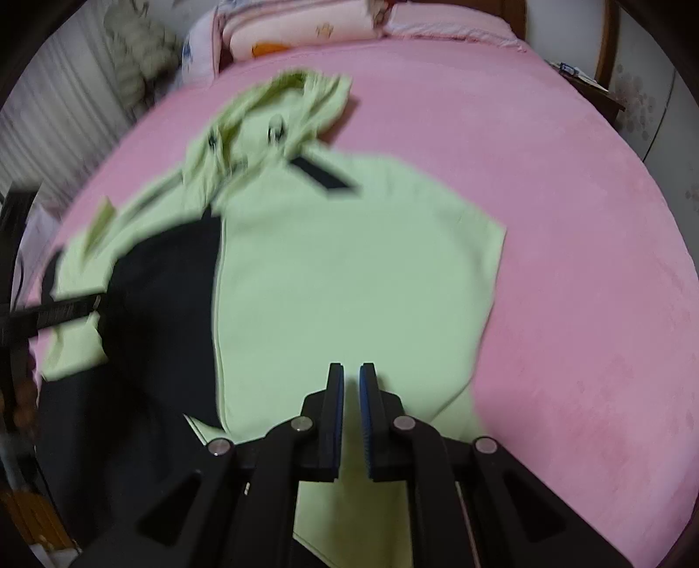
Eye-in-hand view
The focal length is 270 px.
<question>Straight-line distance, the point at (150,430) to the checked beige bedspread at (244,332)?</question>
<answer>I can't see the checked beige bedspread here.</answer>
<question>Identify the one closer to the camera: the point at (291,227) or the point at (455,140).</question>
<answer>the point at (291,227)</answer>
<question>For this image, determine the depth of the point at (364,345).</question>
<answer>16.2 centimetres</answer>
